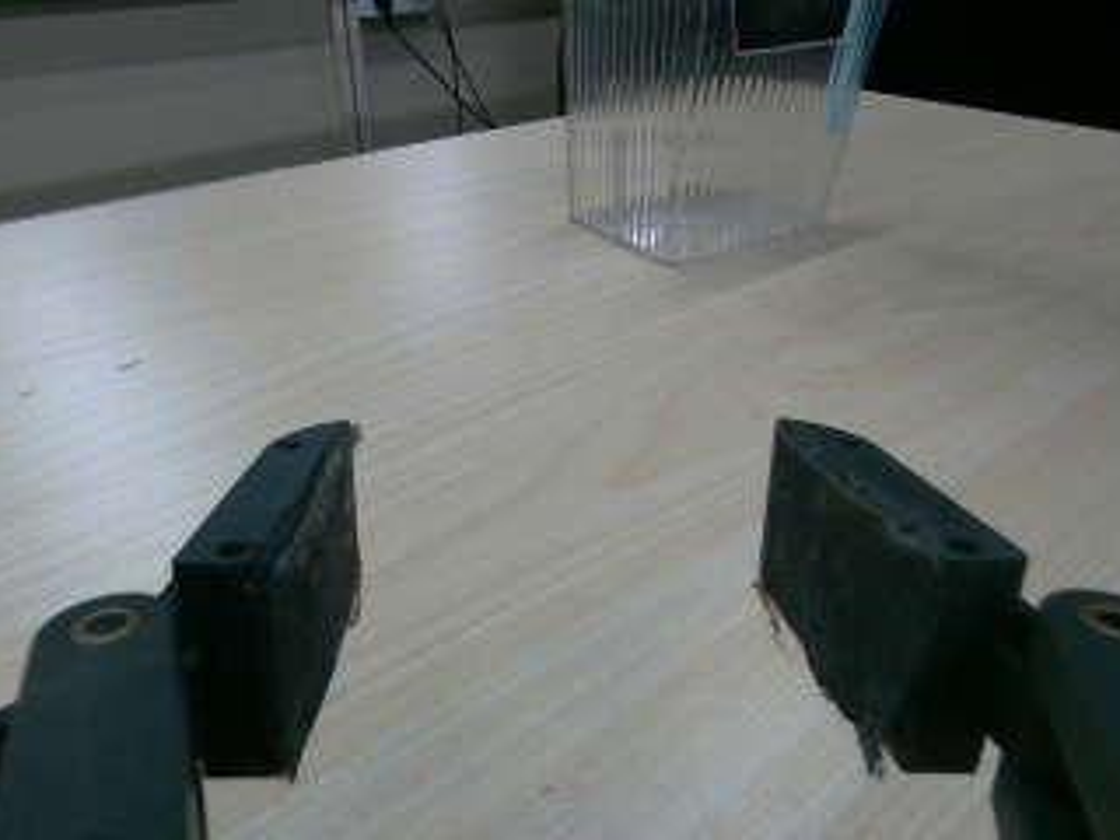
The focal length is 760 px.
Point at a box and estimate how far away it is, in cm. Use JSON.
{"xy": [701, 134], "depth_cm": 28.9}
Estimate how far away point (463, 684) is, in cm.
15.3
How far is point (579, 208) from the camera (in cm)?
36.3
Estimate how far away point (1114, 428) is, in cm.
22.4
